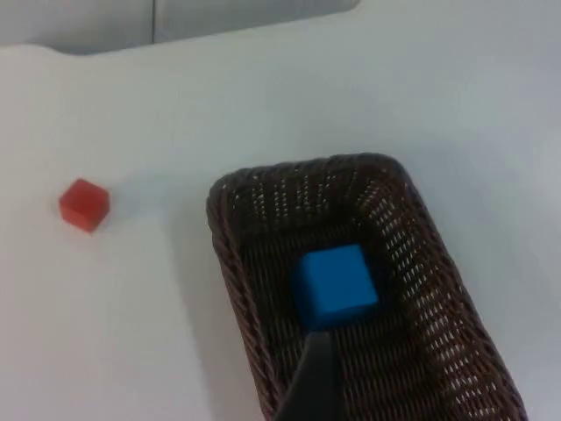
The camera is four hundred thirty-five millimetres above the table.
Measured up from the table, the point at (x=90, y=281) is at zero millimetres.
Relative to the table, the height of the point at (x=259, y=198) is fifty-four millimetres.
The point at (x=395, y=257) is twenty-five millimetres above the table.
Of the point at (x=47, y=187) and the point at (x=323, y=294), the point at (x=47, y=187) is lower.
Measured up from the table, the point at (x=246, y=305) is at seventy millimetres.
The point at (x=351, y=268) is sixty-eight millimetres above the table.
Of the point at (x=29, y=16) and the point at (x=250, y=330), the point at (x=29, y=16) is lower.
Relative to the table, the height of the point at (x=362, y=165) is sixty-eight millimetres.
